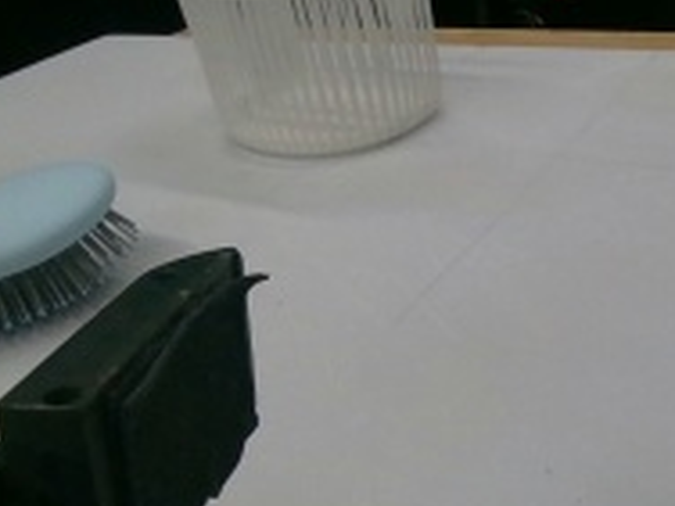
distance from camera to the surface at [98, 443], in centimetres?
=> 7.0
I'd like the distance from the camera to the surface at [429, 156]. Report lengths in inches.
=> 14.9
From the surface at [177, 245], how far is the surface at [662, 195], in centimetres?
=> 20.5
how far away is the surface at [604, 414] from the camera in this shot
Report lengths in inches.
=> 8.0
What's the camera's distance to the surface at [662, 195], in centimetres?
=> 29.7
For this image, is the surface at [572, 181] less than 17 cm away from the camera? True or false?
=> False.
